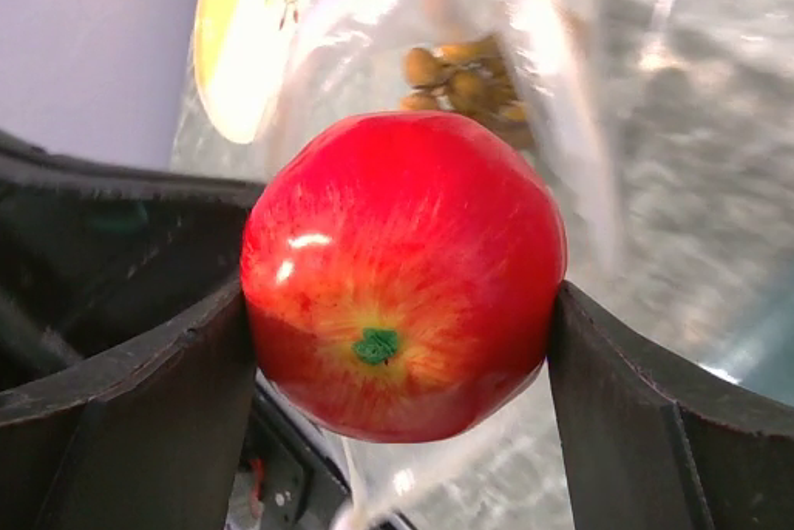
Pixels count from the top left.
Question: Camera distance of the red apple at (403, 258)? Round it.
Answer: Approximately 12 cm

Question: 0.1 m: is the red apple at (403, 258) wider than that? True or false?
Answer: False

